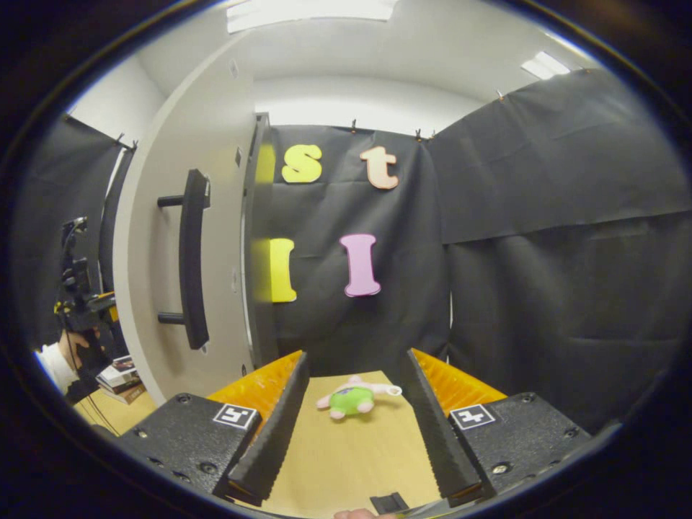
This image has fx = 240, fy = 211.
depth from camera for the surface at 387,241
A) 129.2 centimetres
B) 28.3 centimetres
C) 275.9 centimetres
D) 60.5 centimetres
A
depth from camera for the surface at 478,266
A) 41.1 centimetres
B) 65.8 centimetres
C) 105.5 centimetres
C
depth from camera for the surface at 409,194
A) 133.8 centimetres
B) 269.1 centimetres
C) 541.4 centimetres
A
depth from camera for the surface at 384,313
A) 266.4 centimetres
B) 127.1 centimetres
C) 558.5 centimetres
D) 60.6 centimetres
B
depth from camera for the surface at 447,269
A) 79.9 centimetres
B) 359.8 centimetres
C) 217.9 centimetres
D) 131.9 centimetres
D
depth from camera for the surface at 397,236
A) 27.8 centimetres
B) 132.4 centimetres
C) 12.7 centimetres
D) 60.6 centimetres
B
